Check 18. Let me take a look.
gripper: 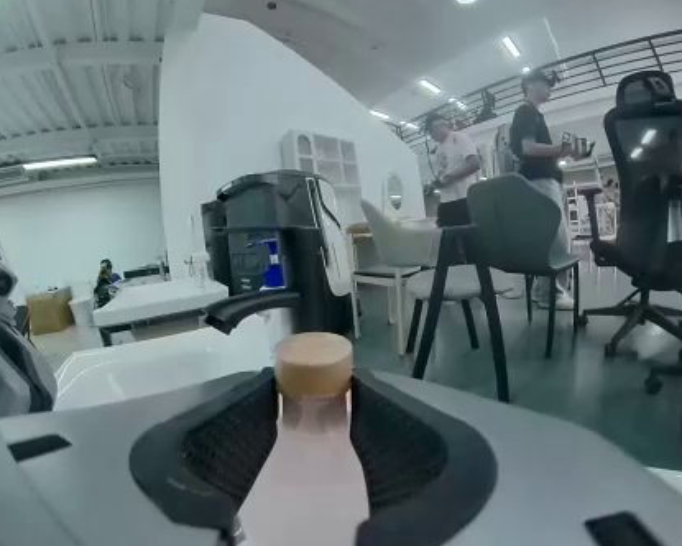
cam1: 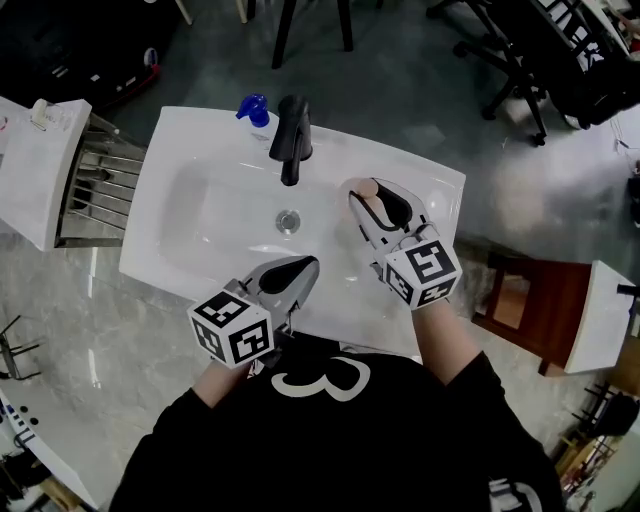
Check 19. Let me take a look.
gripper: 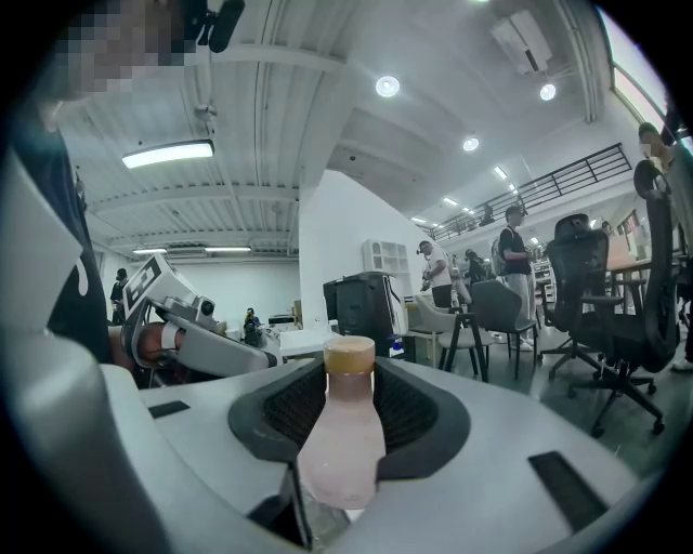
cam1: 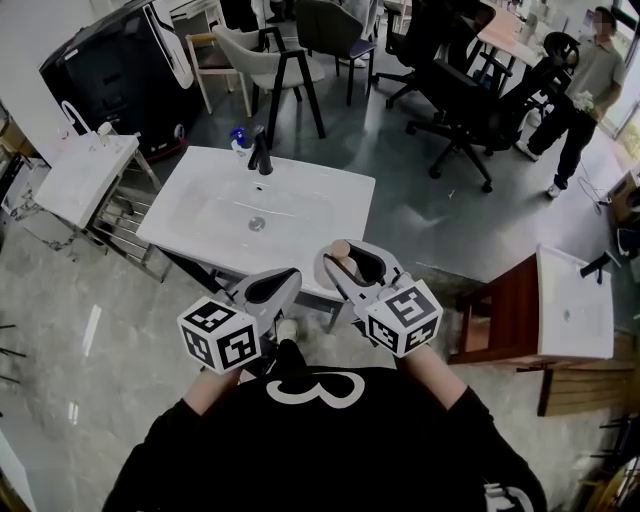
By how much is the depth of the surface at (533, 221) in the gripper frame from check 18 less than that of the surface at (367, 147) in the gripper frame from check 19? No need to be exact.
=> 3.6 m
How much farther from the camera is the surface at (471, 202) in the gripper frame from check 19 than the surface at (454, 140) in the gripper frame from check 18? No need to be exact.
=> 3.3 m
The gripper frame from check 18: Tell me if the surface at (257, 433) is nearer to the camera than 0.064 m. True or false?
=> false
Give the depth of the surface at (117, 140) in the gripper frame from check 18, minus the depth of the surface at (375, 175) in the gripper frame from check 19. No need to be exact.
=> -3.5 m
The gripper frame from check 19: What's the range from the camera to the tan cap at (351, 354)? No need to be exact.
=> 0.1 m
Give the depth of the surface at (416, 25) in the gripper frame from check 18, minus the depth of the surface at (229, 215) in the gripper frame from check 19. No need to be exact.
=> 1.2 m
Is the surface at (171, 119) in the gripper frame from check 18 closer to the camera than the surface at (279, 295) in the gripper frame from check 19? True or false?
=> true
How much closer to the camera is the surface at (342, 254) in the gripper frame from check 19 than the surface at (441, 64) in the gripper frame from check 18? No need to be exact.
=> 1.8 m
